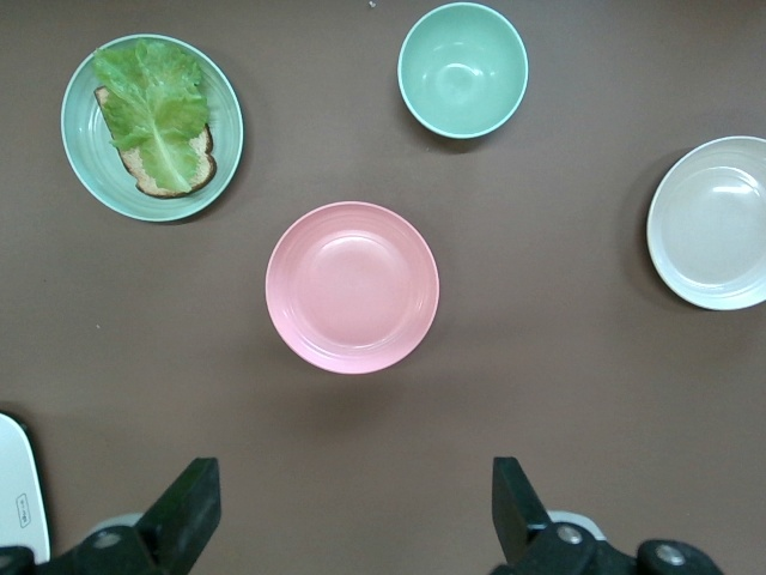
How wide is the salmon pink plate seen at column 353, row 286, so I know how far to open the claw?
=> 19.8 centimeters.
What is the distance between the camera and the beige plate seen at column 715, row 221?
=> 53.4 centimeters.
